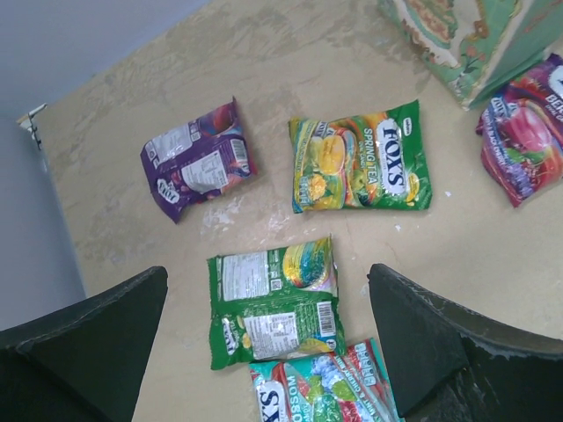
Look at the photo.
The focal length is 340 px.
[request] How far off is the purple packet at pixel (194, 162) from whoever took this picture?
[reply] About 45.9 cm.
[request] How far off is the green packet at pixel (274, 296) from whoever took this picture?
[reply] About 38.8 cm.
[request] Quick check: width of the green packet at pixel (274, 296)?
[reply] About 15.4 cm.
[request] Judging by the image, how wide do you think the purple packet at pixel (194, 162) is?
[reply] About 15.0 cm.
